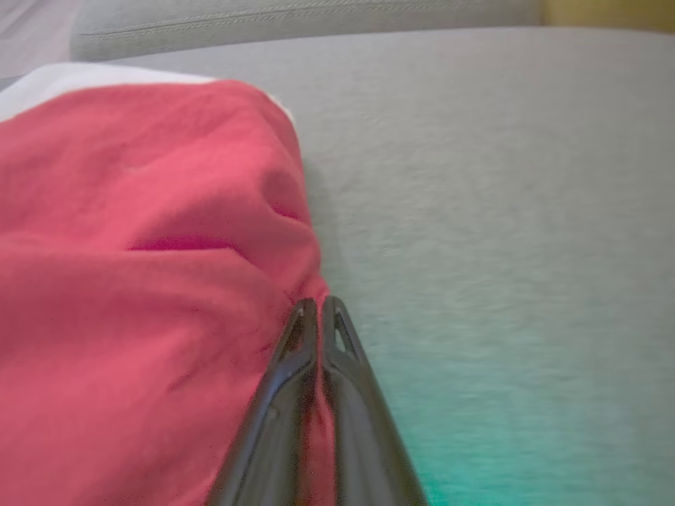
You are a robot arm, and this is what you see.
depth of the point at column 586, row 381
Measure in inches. 4.6 inches
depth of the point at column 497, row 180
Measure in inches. 6.8 inches
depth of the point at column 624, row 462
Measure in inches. 4.0 inches
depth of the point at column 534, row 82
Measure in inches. 9.1 inches
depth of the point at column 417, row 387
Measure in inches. 4.5 inches
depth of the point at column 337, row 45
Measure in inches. 10.5 inches
